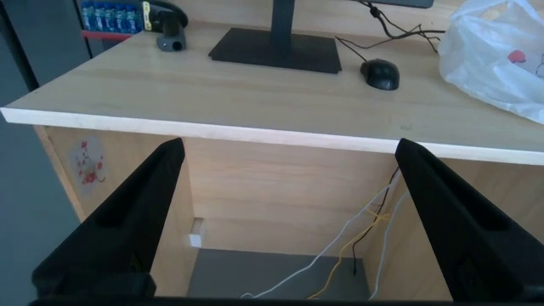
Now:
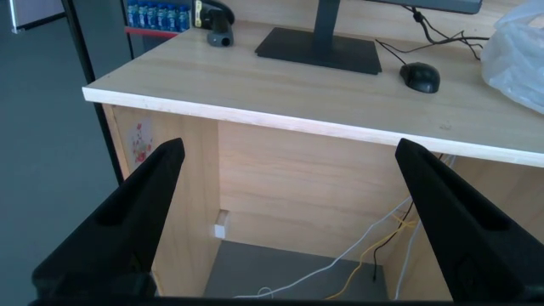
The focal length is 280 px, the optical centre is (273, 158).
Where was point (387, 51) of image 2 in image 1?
[346, 48]
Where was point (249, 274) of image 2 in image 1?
[229, 280]
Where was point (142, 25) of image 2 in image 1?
[100, 29]
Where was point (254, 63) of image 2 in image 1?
[209, 68]
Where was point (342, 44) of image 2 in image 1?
[302, 43]
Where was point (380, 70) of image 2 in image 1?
[340, 68]
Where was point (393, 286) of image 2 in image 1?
[373, 278]
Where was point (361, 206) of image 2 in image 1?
[336, 202]
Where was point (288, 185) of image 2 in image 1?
[262, 188]
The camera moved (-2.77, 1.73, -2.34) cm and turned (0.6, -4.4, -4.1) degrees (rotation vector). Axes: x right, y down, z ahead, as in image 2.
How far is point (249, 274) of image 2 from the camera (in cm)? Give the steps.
Match in image 1: (229, 280)
Lens distortion: small
Corrected for the turn = (229, 280) rotated by (-0.6, 4.4, 4.1) degrees = (242, 280)
Disparity in x = 242 − 249 = -7 px, too small to triangulate
Estimated depth ≈ 119.8 cm
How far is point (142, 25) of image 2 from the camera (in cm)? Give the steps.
Match in image 1: (100, 29)
Lens distortion: small
Corrected for the turn = (100, 29) rotated by (-0.6, 4.4, 4.1) degrees = (138, 27)
Disparity in x = 138 − 142 = -4 px, too small to triangulate
Estimated depth ≈ 156.6 cm
